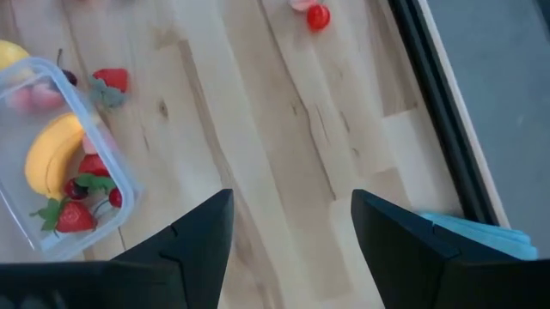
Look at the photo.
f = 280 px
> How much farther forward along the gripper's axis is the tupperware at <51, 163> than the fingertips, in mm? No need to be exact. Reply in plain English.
About 155 mm.
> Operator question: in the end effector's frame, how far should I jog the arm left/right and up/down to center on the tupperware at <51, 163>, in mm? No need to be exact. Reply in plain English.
Move the gripper 228 mm to the left and 49 mm down.
